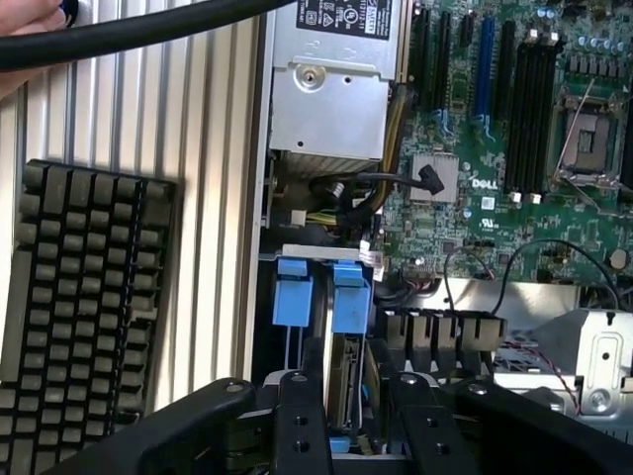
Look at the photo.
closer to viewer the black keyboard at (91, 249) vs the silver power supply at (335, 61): silver power supply
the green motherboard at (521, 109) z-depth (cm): 37.3
